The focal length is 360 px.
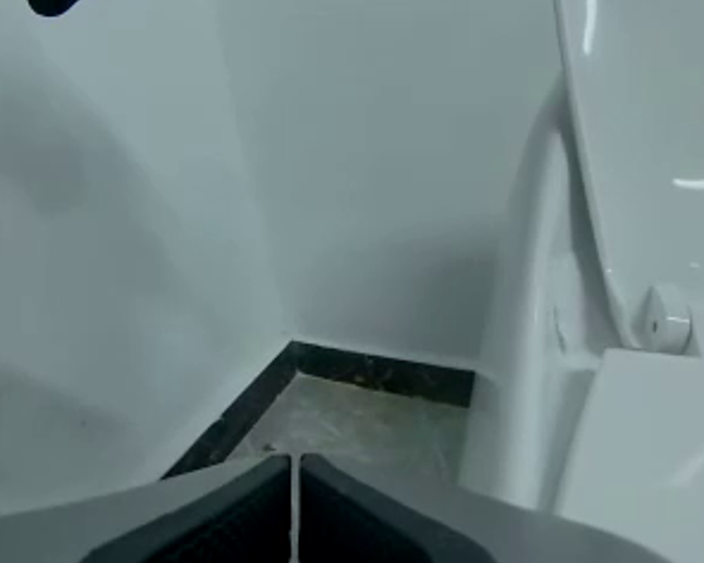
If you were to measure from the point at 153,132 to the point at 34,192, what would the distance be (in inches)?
8.26

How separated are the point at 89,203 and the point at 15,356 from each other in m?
0.221

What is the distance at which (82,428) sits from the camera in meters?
0.400

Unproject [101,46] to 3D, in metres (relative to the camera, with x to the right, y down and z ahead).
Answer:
(-0.331, -0.328, 0.371)

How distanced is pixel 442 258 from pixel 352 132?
261 mm

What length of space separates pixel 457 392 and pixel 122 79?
0.806 metres

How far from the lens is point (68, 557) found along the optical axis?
0.040m

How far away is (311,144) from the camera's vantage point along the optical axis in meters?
0.611

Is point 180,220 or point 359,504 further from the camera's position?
point 180,220

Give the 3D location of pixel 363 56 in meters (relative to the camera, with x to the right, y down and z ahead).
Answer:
(0.026, -0.349, 0.512)

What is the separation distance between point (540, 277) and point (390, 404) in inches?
25.38

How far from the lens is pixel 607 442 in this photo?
0.420 feet

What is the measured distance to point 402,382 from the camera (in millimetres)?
761

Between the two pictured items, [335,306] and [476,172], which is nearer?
[476,172]

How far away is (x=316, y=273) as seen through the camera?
2.397 ft

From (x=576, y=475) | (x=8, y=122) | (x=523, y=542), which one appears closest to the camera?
(x=523, y=542)

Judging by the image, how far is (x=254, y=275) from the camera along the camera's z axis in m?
0.726

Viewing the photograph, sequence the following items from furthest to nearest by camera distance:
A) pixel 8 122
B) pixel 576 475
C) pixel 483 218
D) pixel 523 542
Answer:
1. pixel 483 218
2. pixel 8 122
3. pixel 576 475
4. pixel 523 542

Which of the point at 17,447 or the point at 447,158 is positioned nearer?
the point at 17,447

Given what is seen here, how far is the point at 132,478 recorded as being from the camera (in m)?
0.472

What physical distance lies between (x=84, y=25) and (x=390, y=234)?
568 mm

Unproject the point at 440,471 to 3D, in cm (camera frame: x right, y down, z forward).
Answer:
(16.3, 33.5, 59.7)

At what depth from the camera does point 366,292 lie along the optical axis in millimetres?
705
